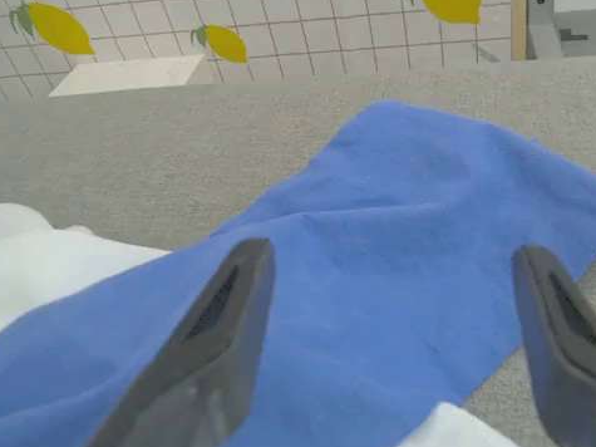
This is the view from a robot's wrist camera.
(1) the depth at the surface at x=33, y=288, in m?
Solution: 0.236 meters
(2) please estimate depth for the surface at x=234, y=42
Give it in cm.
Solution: 93.4 centimeters
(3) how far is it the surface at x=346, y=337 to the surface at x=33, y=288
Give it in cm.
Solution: 12.0 centimeters
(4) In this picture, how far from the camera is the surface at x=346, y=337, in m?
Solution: 0.190 meters
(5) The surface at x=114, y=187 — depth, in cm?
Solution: 32.1 centimeters
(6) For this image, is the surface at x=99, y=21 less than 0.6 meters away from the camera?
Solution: no
